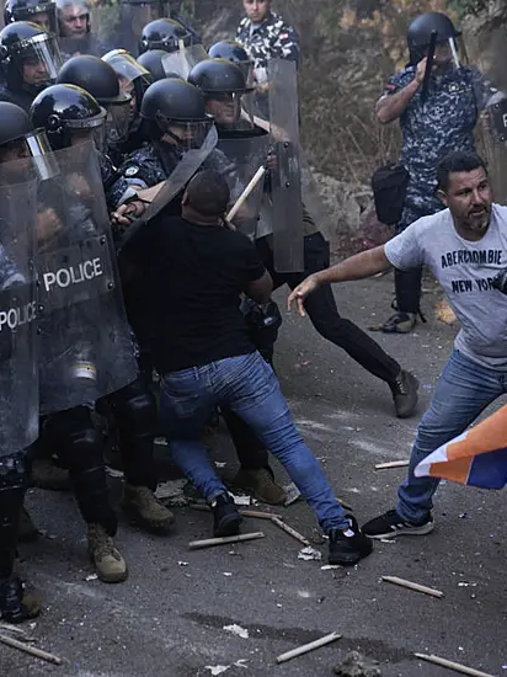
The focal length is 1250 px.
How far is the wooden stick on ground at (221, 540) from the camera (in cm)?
567.6
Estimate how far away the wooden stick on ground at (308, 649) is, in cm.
468.0
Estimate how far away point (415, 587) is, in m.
5.172
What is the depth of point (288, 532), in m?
5.770
